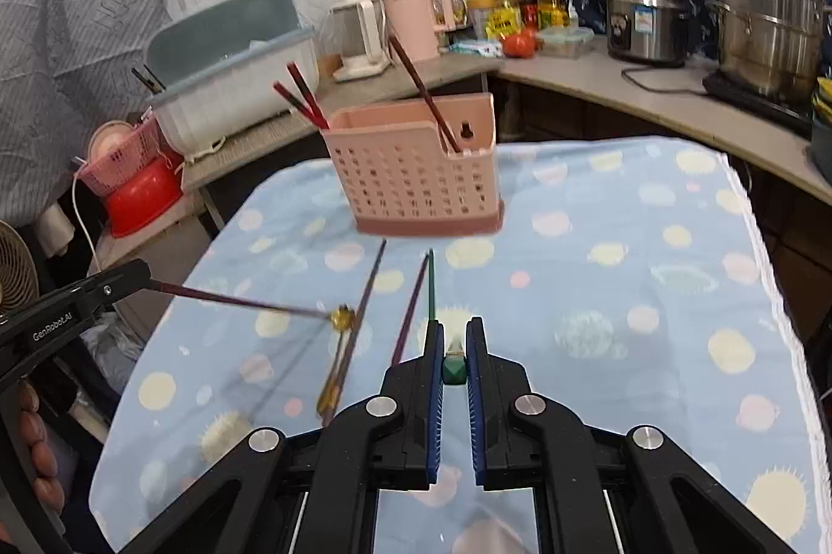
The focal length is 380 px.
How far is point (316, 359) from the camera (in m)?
0.334
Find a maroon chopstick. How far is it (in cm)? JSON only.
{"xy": [428, 97], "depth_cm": 39.4}
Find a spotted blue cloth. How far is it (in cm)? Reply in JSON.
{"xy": [625, 279], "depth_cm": 34.5}
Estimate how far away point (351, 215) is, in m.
0.502
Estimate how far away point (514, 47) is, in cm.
97.1
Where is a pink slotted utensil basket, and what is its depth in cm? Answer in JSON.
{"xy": [404, 185], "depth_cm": 41.3}
